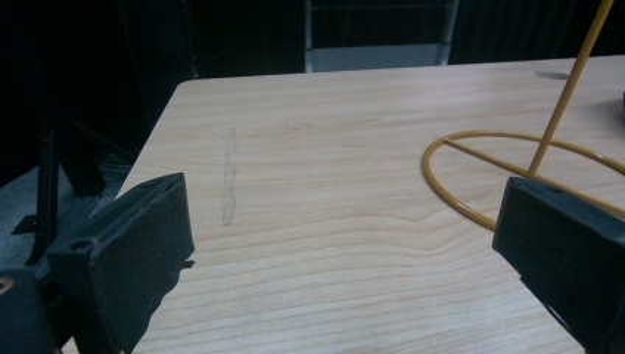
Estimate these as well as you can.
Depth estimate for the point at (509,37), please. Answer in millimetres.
The depth is 2217 millimetres.
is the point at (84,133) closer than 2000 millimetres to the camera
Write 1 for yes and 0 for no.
1
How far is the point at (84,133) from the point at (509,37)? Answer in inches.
My estimate is 101.5 inches.
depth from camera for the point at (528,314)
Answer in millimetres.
Roughly 148 millimetres from the viewpoint.
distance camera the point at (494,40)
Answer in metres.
2.213 metres or so.
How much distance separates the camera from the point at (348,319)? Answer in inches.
That's 5.8 inches.
